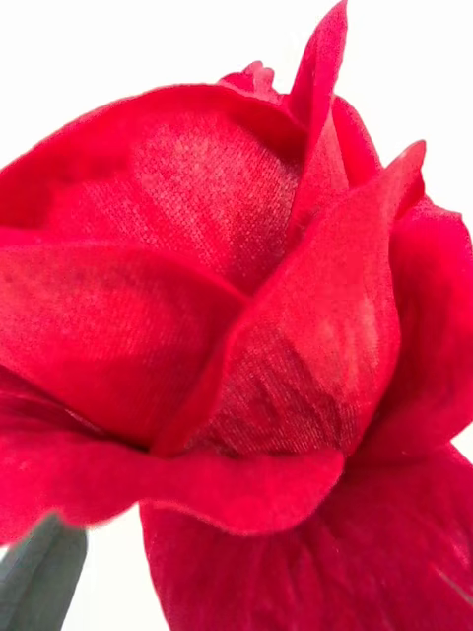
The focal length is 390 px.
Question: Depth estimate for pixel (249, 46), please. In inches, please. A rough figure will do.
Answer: 4in

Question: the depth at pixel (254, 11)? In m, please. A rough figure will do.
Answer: 0.09m

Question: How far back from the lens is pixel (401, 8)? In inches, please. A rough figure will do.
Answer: 4in

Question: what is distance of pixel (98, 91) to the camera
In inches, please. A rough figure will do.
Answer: 4in

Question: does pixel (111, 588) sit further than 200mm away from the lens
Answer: Nope

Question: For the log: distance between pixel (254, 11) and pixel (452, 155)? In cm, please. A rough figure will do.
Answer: 6cm

